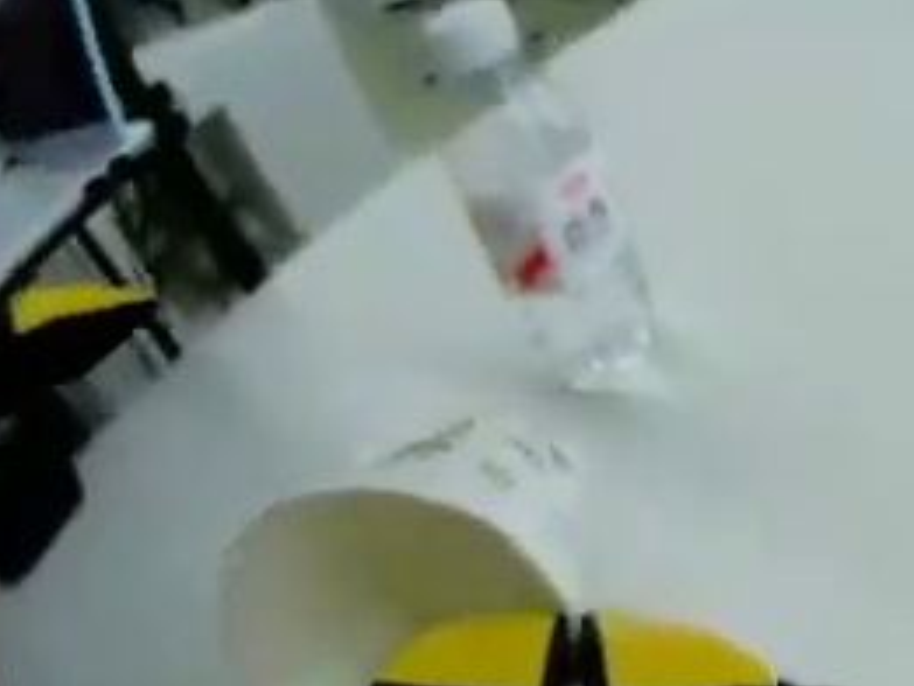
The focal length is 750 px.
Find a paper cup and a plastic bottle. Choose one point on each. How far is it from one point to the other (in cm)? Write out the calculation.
Paper cup: at (341, 572), depth ~ 12.0 cm
Plastic bottle: at (530, 169), depth ~ 27.0 cm
Difference across the image ~ 9.7 cm
Depth difference = 27.0 - 12.0 = 15.0 cm
Distance = sqrt(difference across the image**2 + depth difference**2) = sqrt(9.7**2 + 15.0**2) = 17.9 cm
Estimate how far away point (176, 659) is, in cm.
28.4
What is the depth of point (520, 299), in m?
0.311
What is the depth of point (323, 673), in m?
0.124
